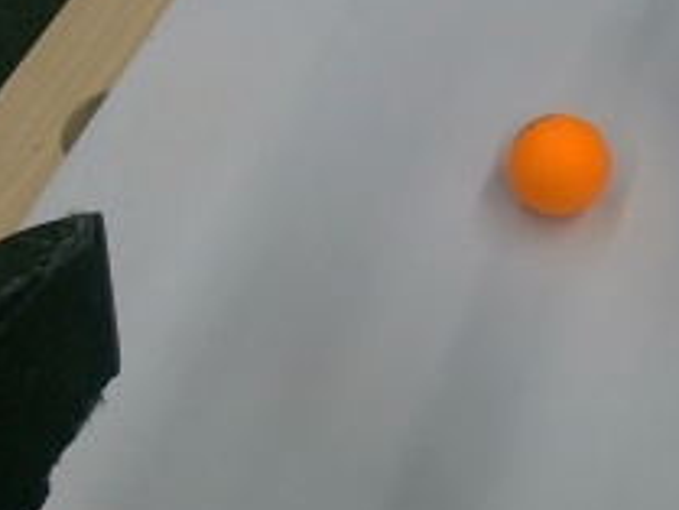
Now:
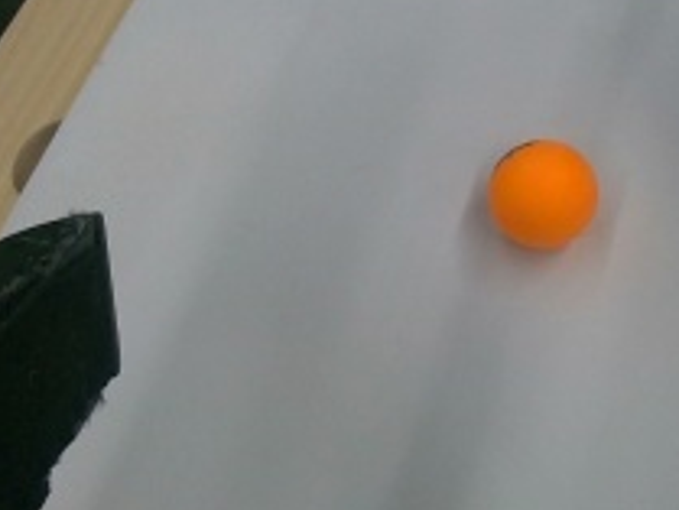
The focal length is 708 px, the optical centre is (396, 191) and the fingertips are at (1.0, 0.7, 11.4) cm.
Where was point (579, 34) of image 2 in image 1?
[600, 25]
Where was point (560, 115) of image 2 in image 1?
[578, 93]
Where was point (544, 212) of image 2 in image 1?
[560, 182]
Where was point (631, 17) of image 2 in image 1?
[650, 12]
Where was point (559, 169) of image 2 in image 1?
[575, 141]
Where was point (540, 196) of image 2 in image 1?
[557, 166]
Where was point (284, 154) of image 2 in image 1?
[312, 132]
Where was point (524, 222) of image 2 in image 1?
[541, 190]
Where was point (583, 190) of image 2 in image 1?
[597, 161]
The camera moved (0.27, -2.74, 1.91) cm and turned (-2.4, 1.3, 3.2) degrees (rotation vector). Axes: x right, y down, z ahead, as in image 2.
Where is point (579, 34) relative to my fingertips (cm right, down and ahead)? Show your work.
In image 1: (600, 25)
Lens distortion: small
With the camera's turn undone = (600, 25) rotated by (2.4, -1.3, -3.2) degrees = (574, -16)
Disparity in y = -16 - 34 = -50 px
Pixels from centre = -16 - 191 = -207 px
Depth = (focal length · move down - pixels from centre · move ahead) / disparity = (708 · (-2.74) - (-207) · 1.91) / (-50) = (-1939.92 - (-395.37)) / (-50) = -1544.55 / (-50) = 30.9 cm
Right of the camera = (x - centre x) · depth / focal length = (579 - 396) · 30.9 / 708 = 8.0 cm
Down from the camera = (y - centre y) · depth / focal length = (34 - 191) · 30.9 / 708 = -6.9 cm
From the fingertips = (right, down, depth) - fingertips = (8.0, -6.9, 30.9) - (1.0, 0.7, 11.4) = (7.0, -7.6, 19.5) cm
Between the fingers? no
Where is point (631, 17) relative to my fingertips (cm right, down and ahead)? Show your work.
In image 1: (650, 12)
Lens distortion: small
With the camera's turn undone = (650, 12) rotated by (2.4, -1.3, -3.2) degrees = (624, -32)
Disparity in y = -32 - 17 = -49 px
Pixels from centre = -32 - 191 = -223 px
Depth = (focal length · move down - pixels from centre · move ahead) / disparity = (708 · (-2.74) - (-223) · 1.91) / (-49) = (-1939.92 - (-425.93)) / (-49) = -1513.99 / (-49) = 30.9 cm
Right of the camera = (x - centre x) · depth / focal length = (631 - 396) · 30.9 / 708 = 10.3 cm
Down from the camera = (y - centre y) · depth / focal length = (17 - 191) · 30.9 / 708 = -7.6 cm
From the fingertips = (right, down, depth) - fingertips = (10.3, -7.6, 30.9) - (1.0, 0.7, 11.4) = (9.3, -8.3, 19.5) cm
Between the fingers? no
